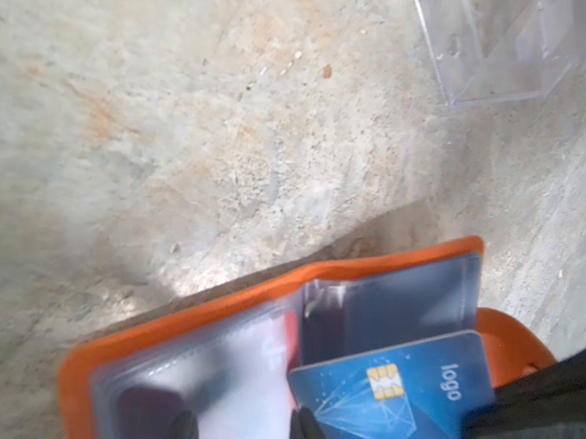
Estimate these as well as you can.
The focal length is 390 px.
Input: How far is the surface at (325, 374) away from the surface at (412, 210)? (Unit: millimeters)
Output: 74
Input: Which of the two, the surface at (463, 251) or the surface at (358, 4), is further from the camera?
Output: surface at (463, 251)
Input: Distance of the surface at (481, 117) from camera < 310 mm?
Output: Yep
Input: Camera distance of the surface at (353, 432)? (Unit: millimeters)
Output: 122
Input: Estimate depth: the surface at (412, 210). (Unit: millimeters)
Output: 163
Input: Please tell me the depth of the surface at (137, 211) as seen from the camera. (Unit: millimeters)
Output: 89
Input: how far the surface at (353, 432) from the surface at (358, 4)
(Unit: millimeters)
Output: 121
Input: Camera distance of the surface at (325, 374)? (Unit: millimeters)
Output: 117
